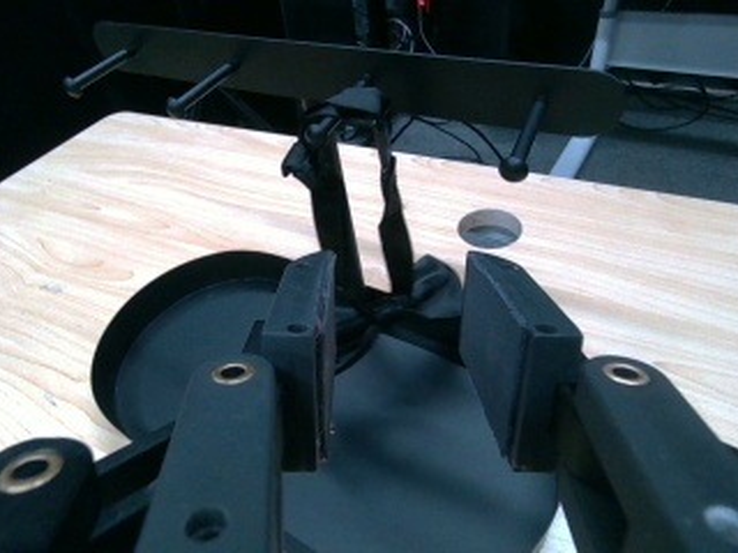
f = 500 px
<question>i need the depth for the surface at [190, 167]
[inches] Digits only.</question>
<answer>21.1</answer>
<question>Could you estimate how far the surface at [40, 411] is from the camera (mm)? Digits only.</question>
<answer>329</answer>
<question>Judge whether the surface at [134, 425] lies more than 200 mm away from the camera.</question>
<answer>Yes.</answer>
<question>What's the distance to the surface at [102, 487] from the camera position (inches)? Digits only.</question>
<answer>2.4</answer>
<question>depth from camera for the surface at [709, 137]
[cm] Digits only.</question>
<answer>156.6</answer>
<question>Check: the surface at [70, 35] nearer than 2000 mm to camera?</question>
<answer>Yes.</answer>
